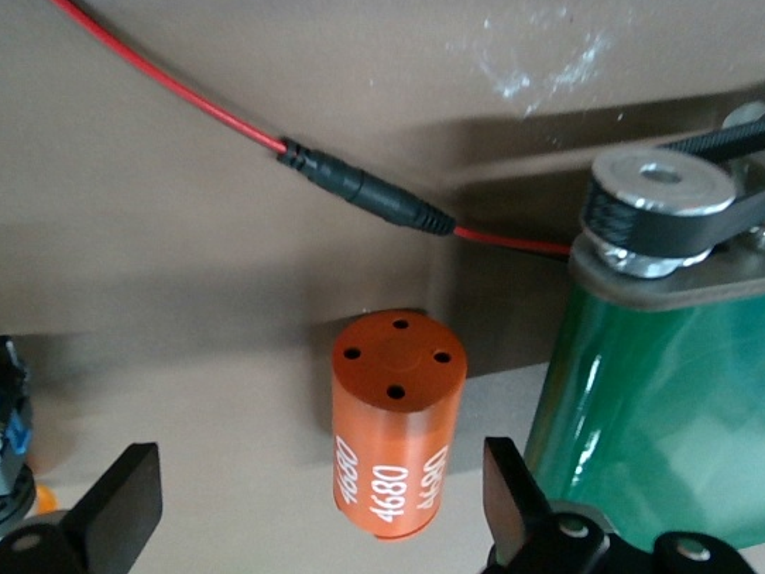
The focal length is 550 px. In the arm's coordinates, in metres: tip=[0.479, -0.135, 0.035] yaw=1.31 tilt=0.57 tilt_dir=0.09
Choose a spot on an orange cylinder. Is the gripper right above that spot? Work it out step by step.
Orange cylinder: at (398, 358)
Where the gripper would land: (304, 347)
Gap right in the image: about 0.028 m
Gap up in the image: about 0.011 m (measured parallel to the ground, though from here the point appears below the landing spot)
Image right, in the arm's axes = (cos(yaw), sin(yaw)) = (cos(1.31), sin(1.31)) = (0.258, 0.966)
Image up, in the arm's axes = (-sin(yaw), cos(yaw)) = (-0.966, 0.258)
Move = gap right * image right + gap up * image up = 0.028 * (0.258, 0.966) + 0.011 * (-0.966, 0.258) = (-0.003, 0.030) m
New position = tip + move = (0.479, -0.135) + (-0.003, 0.030) = (0.476, -0.105) m
Distance to move = sqrt((-0.003)^2 + 0.030^2) = 0.030 m
Lined up (within 0.02 m)? 0.030 >= 0.02, so no
